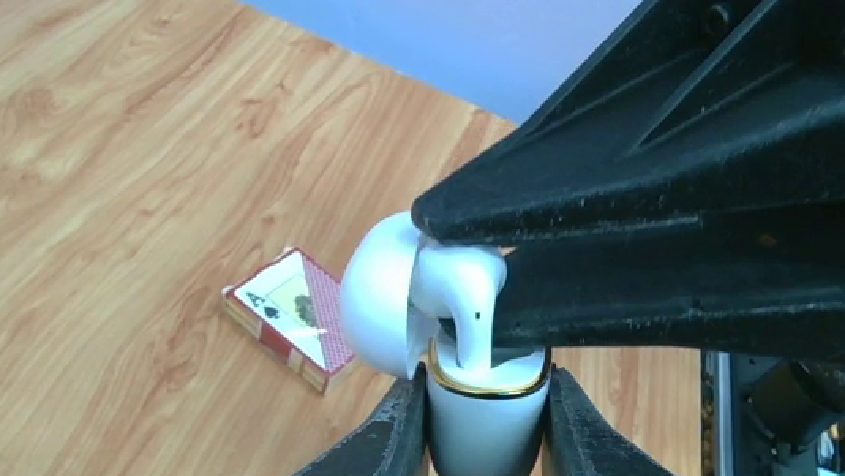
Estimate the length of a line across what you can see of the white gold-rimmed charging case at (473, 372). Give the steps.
Real span ≈ 5.1 cm
Edges: (375, 227), (534, 461)
Apparent span = √((534 − 375)² + (461 − 227)²) = 283 px
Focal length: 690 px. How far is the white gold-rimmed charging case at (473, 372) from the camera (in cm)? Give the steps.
Depth = focal length × real span ÷ apparent span = 690 × 5.1 ÷ 283 = 12.4 cm
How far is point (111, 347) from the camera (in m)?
0.410
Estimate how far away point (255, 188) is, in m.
0.532
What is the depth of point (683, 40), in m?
0.135
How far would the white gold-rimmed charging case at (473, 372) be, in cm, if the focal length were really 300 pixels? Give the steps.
Depth = focal length × real span ÷ apparent span = 300 × 5.1 ÷ 283 = 5.4 cm
